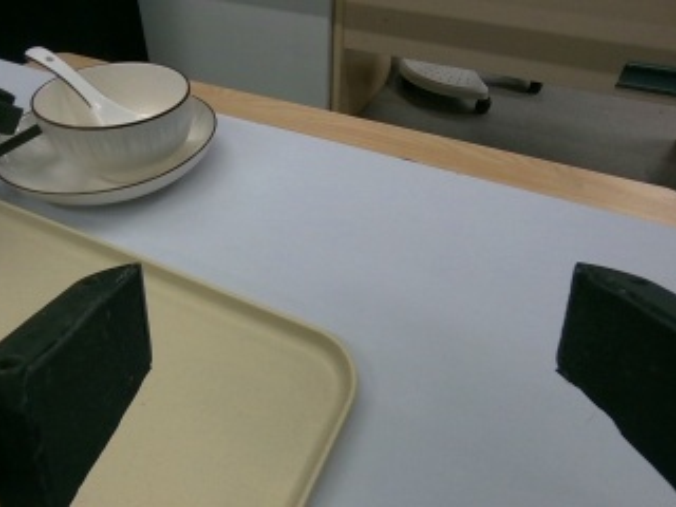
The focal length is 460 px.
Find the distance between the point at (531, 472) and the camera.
21.9 cm.

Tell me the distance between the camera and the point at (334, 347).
25.0 cm.

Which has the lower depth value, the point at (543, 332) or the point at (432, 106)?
The point at (543, 332).

